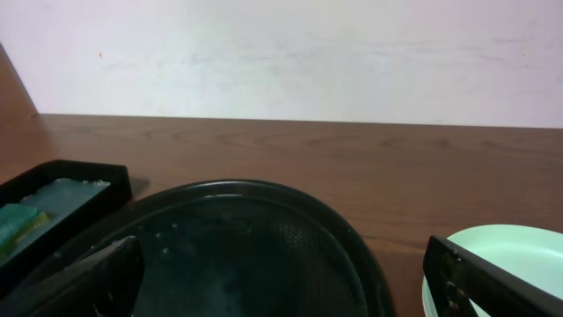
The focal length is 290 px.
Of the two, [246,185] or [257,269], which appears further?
[246,185]

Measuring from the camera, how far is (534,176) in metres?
0.38

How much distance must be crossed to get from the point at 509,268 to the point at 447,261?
0.25 m

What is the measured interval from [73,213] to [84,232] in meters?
0.03

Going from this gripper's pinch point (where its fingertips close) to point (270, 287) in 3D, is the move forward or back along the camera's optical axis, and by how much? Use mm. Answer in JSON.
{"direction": "forward", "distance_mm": 177}

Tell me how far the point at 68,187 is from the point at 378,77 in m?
0.58

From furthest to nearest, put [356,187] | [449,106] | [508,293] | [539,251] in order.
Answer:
[449,106], [356,187], [539,251], [508,293]

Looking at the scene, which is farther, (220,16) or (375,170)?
(220,16)

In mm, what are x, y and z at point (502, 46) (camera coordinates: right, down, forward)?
(363, -180, 458)

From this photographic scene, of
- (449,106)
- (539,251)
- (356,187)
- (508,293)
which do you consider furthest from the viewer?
(449,106)

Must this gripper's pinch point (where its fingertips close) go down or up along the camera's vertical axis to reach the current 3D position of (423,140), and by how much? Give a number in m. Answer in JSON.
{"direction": "up", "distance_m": 0.064}

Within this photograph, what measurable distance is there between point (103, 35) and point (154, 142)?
32.0 centimetres

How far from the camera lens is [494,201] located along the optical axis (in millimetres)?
350

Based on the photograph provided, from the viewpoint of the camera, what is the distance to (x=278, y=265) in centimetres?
29.4

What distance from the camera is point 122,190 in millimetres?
411

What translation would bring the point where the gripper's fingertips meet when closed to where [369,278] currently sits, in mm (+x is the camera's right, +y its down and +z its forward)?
(84, 76, 165)

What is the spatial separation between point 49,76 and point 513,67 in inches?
43.68

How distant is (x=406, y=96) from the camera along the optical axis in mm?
541

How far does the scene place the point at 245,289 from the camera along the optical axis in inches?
10.75

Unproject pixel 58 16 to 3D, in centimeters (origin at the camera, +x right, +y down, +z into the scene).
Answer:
(-54.9, -35.1, 70.4)

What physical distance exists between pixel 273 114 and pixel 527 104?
46.9 cm

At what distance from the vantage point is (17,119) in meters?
0.86

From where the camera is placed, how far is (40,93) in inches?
34.12

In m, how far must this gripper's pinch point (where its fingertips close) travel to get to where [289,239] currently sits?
0.24

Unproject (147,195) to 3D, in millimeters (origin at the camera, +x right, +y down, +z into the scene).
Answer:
(-202, 59, 436)

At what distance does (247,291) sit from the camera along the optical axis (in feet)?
0.89

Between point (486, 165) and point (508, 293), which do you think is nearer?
point (508, 293)
